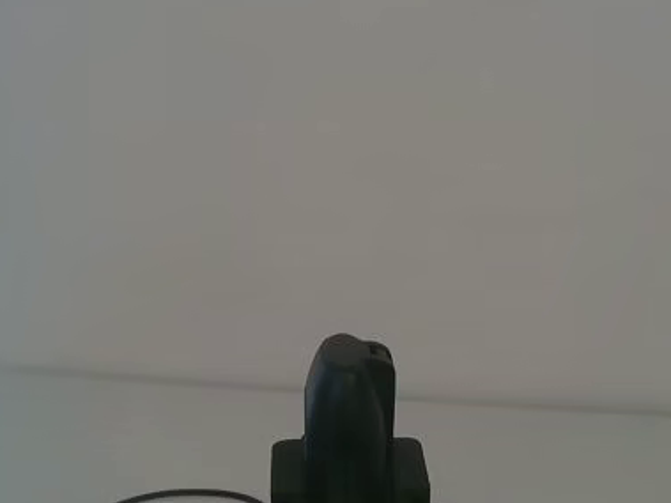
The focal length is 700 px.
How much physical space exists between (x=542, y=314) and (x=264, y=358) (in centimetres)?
28.1

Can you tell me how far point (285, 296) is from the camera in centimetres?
67.9

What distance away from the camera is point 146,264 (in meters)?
0.72

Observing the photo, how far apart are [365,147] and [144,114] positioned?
21.2cm

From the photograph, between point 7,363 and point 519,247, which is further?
point 7,363

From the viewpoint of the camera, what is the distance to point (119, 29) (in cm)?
62.9

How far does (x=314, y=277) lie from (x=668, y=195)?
1.006ft

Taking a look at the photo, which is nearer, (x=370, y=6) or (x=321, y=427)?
(x=321, y=427)

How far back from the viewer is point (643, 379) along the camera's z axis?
0.61 m

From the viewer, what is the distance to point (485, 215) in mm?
591

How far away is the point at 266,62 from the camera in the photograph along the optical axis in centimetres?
60.0

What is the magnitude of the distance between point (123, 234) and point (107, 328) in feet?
0.41

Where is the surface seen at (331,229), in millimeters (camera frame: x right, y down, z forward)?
(-4, -19, 636)

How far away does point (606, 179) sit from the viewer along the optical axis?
0.55m

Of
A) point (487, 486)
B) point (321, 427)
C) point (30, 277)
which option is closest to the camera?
point (321, 427)

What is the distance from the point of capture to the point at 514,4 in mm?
531

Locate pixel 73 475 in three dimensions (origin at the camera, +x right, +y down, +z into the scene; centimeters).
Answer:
(-22.4, 19.1, 57.2)

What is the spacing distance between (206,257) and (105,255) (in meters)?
0.12

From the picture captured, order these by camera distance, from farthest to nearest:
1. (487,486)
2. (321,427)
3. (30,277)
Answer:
1. (30,277)
2. (487,486)
3. (321,427)

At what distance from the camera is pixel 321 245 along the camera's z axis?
0.65 metres

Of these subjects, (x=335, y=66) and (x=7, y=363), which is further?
(x=7, y=363)

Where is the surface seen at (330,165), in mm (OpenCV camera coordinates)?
(-5, -73, 615)

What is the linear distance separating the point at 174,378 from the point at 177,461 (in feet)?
0.66
